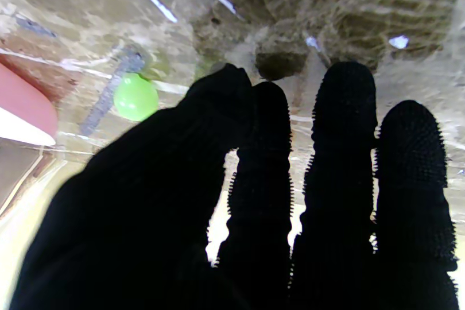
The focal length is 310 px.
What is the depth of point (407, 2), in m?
0.076
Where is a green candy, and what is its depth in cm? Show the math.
Pixel: (136, 95)
Edge pixels: (123, 117), (148, 80)
Apparent span = sqrt((148 - 123)**2 + (117 - 80)**2) = 45 px
Physical span ~ 2.0 cm
Distance = focal length * physical span / apparent span = 310 * 2.0 / 45 = 13.8 cm
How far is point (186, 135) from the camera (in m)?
0.077
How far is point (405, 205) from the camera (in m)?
0.096
